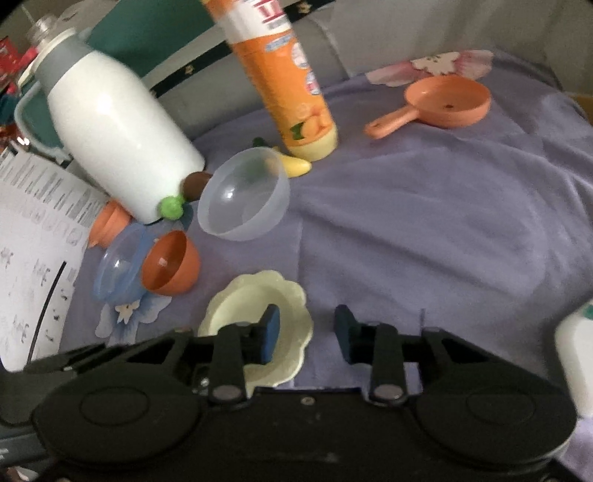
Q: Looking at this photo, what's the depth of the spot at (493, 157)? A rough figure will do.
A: About 0.18 m.
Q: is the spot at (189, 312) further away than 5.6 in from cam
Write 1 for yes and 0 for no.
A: 1
